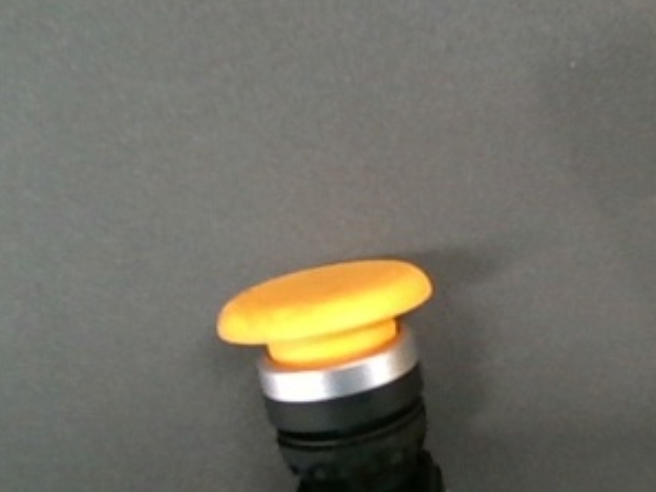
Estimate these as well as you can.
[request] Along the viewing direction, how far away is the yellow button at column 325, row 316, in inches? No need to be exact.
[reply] 6 inches
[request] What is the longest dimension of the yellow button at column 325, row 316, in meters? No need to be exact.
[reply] 0.04 meters
